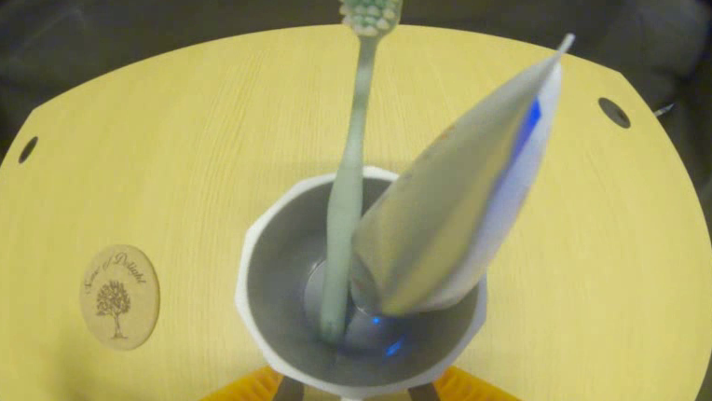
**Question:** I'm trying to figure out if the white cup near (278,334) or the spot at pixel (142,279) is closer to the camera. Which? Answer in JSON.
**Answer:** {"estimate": "white cup near (278,334)"}

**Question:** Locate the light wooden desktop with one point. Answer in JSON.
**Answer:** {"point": [129, 166]}

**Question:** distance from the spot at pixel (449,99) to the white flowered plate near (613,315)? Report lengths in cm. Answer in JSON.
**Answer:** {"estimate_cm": null}

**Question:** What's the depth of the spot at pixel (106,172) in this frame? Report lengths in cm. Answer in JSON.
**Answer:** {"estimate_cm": 22.0}

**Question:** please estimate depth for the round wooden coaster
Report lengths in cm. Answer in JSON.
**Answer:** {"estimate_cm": 16.3}

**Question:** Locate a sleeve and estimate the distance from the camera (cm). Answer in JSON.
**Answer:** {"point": null, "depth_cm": null}

